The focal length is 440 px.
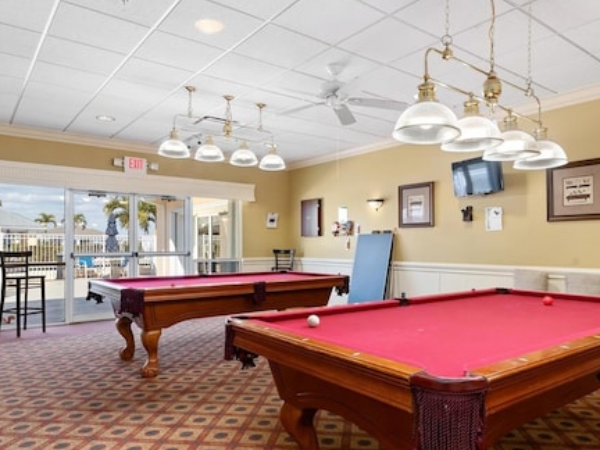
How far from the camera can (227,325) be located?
226 cm

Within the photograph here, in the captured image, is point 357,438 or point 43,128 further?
point 43,128

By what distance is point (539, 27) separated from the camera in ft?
10.2

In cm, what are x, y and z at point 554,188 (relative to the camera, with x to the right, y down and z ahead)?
(268, -38, 452)

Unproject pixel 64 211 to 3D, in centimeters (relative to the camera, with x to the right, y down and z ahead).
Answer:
(-334, -18, 655)

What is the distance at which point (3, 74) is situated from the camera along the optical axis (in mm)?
4254

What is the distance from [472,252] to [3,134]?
245 inches

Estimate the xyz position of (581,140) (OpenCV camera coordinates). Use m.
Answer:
(2.84, -0.85, 4.35)

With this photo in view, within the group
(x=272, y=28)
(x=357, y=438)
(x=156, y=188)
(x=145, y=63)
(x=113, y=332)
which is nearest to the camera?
(x=357, y=438)

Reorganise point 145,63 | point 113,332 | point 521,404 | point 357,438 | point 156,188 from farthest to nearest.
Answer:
point 156,188 → point 113,332 → point 145,63 → point 357,438 → point 521,404

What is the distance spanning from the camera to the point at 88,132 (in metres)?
6.42

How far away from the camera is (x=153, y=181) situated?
7157 millimetres

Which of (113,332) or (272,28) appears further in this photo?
(113,332)

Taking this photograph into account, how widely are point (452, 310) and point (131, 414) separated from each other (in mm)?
2295

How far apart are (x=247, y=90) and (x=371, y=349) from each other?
3441mm

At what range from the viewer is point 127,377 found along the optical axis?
3.94m

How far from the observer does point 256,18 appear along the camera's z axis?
3127 millimetres

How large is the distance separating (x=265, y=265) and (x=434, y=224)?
3570 millimetres

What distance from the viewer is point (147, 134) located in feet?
21.0

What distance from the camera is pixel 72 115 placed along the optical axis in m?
5.60

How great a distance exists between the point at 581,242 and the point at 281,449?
11.9 feet

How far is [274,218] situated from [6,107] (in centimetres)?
438

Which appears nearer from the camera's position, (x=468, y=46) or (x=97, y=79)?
(x=468, y=46)
